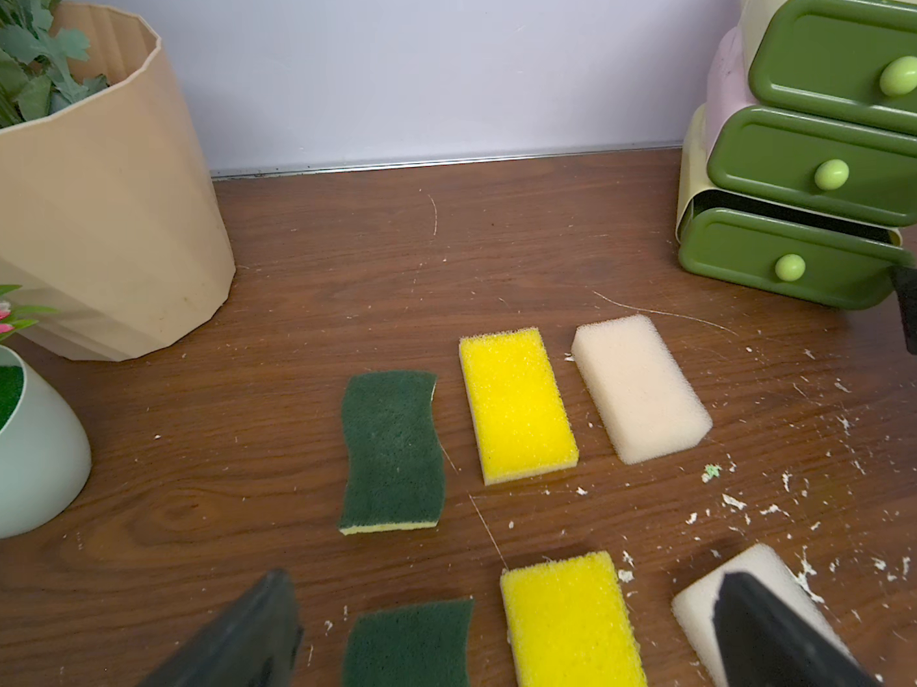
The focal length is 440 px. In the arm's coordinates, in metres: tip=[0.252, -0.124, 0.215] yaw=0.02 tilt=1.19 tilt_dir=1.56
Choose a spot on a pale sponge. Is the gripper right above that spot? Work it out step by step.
Pale sponge: pixel (656, 417)
Where the gripper would land: (468, 677)
Offset right in the picture ≈ 0.134 m
Offset up in the picture ≈ 0.146 m
Picture right, in the arm's axes = (cos(yaw), sin(yaw)) = (cos(0.02), sin(0.02)) = (1.000, 0.020)
Picture up, in the arm's axes = (-sin(yaw), cos(yaw)) = (-0.020, 1.000)
Move = offset right · picture right + offset up · picture up = 0.134 · (1.000, 0.020) + 0.146 · (-0.020, 1.000) = (0.131, 0.149) m
Goal = tip + move = (0.252, -0.124) + (0.131, 0.149) = (0.383, 0.025) m
Length of the move = √(0.131² + 0.149²) = 0.198 m
Lined up (within 0.02 m)? 0.198 ≥ 0.02, so no
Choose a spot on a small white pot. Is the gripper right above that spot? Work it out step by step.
Small white pot: pixel (19, 482)
Where the gripper would land: (468, 677)
Offset right in the picture ≈ -0.261 m
Offset up in the picture ≈ 0.076 m
Picture right, in the arm's axes = (cos(yaw), sin(yaw)) = (cos(0.02), sin(0.02)) = (1.000, 0.020)
Picture up, in the arm's axes = (-sin(yaw), cos(yaw)) = (-0.020, 1.000)
Move = offset right · picture right + offset up · picture up = -0.261 · (1.000, 0.020) + 0.076 · (-0.020, 1.000) = (-0.263, 0.071) m
Goal = tip + move = (0.252, -0.124) + (-0.263, 0.071) = (-0.011, -0.053) m
Length of the move = √((-0.263)² + 0.071²) = 0.272 m
Lined up (within 0.02 m)? 0.272 ≥ 0.02, so no
